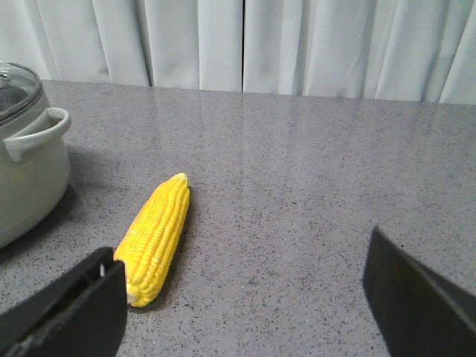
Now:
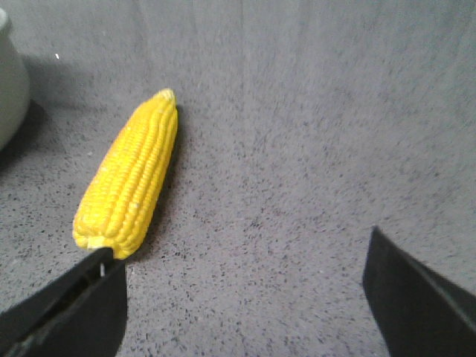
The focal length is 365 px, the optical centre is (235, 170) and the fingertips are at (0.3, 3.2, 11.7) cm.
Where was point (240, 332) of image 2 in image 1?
out of view
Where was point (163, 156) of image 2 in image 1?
[178, 224]
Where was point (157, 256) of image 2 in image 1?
[169, 307]
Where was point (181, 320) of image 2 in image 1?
out of view
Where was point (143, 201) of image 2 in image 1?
[162, 257]
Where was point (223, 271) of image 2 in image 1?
[225, 319]
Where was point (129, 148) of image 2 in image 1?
[152, 216]
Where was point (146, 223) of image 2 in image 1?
[163, 276]
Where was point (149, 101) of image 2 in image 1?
[167, 181]
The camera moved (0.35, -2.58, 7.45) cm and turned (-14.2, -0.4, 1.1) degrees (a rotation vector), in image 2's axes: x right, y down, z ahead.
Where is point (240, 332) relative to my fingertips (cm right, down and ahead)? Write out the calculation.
Same point in image 1: out of view, so can't triangulate
Estimated depth ≈ 23.9 cm
Right of the camera = (x - centre x) × depth / focal length = (240 - 235) × 23.9 / 365 = 0.3 cm
Down from the camera = (y - centre y) × depth / focal length = (332 - 170) × 23.9 / 365 = 10.6 cm
From the fingertips = (right, down, depth) - fingertips = (0.3, 10.6, 23.9) - (0.3, 3.2, 11.7) = (0.0, 7.4, 12.2) cm
Is that point where the fingertips would close? no
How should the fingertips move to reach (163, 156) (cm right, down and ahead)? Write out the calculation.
Same point in image 1: (178, 224)
Lens distortion: small
With the camera's turn undone = (178, 224) rotated by (14.2, 0.4, -1.1) degrees = (181, 134)
Disparity in y = 134 - 156 = -22 px
Pixels from centre = 134 - 170 = -36 px
Depth = (focal length × move down - pixels from centre × move ahead) / disparity = (365 × (-2.58) - (-36) × 7.45) / (-22) = (-941.7 - (-268.2)) / (-22) = -673.5 / (-22) = 30.6 cm
Right of the camera = (x - centre x) × depth / focal length = (163 - 235) × 30.6 / 365 = -6.0 cm
Down from the camera = (y - centre y) × depth / focal length = (156 - 170) × 30.6 / 365 = -1.2 cm
From the fingertips = (right, down, depth) - fingertips = (-6.0, -1.2, 30.6) - (0.3, 3.2, 11.7) = (-6.3, -4.4, 18.9) cm
Is that point where the fingertips would close? no
